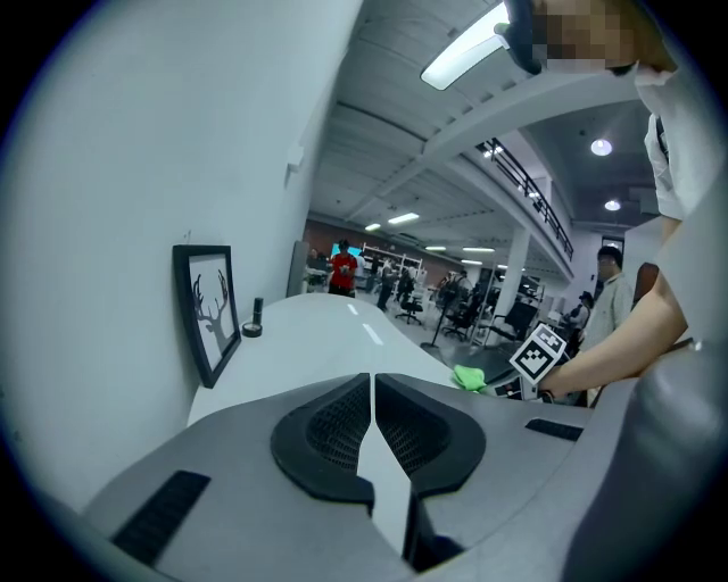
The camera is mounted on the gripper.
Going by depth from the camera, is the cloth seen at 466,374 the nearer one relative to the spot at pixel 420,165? yes
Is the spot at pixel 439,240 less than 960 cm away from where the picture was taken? yes
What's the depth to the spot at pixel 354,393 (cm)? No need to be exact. 8 cm
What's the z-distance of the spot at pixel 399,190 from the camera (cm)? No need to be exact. 300 cm
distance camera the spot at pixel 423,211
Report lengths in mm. 3736 mm
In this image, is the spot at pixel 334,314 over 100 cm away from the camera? no
